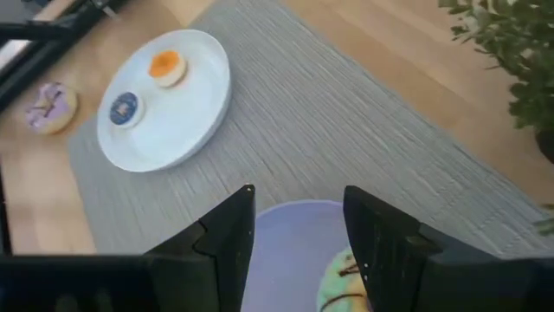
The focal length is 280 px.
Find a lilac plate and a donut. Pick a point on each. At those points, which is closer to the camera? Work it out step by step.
Lilac plate: pixel (300, 237), depth ~ 24.8 cm
Donut: pixel (50, 113), depth ~ 41.3 cm
Comparison: 24.8 < 41.3
Answer: lilac plate
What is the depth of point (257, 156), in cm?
29.9
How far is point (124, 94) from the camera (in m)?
0.380
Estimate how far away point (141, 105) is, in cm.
37.0
